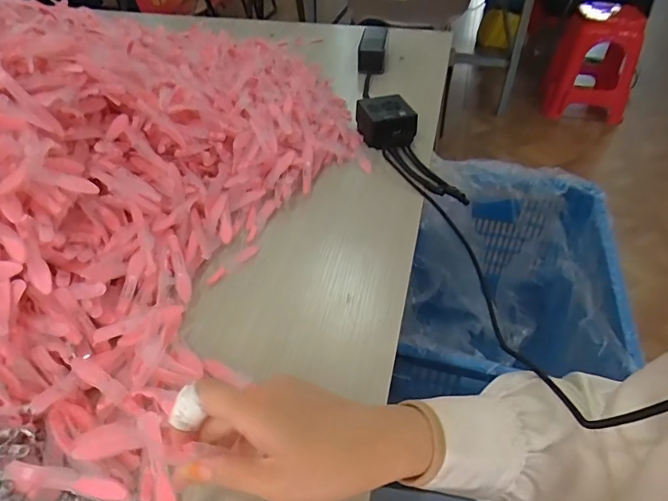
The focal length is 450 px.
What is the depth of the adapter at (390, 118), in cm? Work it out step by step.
Edges: (355, 121), (417, 121)
True size ≈ 9.7 cm
Apparent size = 417 - 355 = 62 px
Distance from the camera = focal length · true size / apparent size = 450 · 9.7 / 62 = 70.4 cm
